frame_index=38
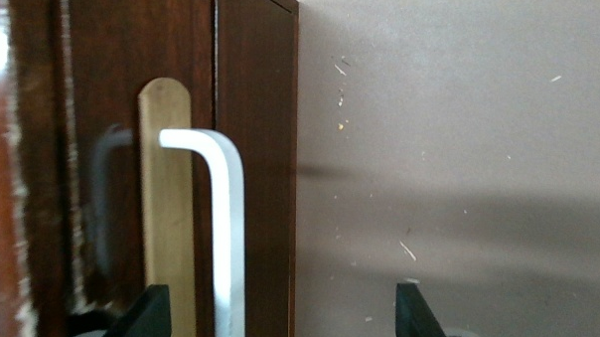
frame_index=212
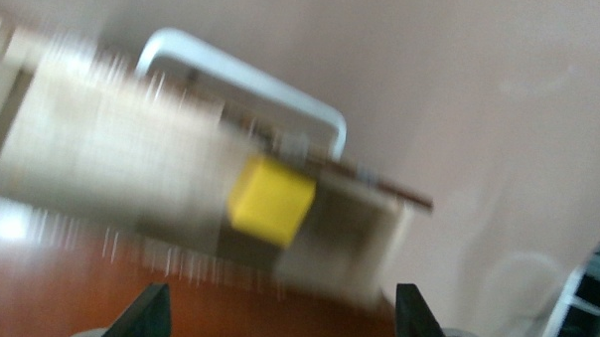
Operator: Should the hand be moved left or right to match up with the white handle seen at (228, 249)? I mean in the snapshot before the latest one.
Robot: Left
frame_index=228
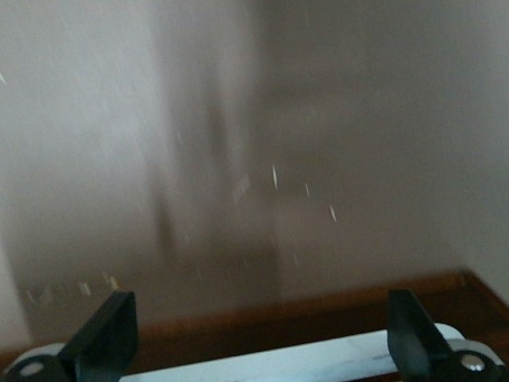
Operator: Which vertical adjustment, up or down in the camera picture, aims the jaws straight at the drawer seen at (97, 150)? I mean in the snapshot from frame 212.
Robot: Up
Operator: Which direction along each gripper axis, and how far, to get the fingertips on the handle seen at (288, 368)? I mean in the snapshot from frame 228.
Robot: Right 1.0cm, down 2.8cm, forward 0.4cm
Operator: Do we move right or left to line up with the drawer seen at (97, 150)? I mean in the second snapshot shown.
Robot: Left
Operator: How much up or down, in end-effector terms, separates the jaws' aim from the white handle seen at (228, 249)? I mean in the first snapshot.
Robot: Up 2.7cm
